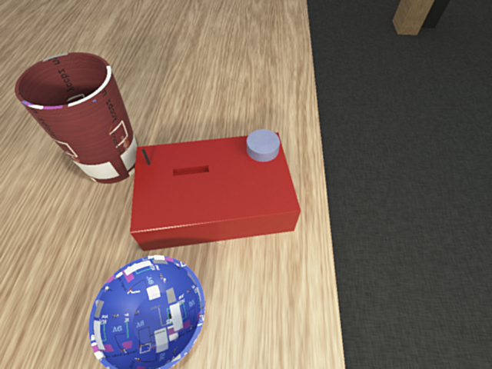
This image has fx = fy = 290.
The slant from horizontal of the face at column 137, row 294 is 45°.
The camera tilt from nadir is 34°.
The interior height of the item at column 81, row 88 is 142 millimetres.
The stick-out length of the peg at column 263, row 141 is 15 millimetres.
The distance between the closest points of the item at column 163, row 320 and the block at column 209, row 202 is 27 millimetres.
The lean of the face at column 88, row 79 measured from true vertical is 2°.
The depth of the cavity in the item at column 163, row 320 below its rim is 40 millimetres.
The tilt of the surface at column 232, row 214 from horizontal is 0°.
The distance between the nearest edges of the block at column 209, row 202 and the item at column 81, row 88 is 11 millimetres.
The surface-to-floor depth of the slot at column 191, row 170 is 8 millimetres.
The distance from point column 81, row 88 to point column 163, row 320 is 297 millimetres.
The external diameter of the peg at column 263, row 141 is 41 millimetres.
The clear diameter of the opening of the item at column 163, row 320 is 99 millimetres.
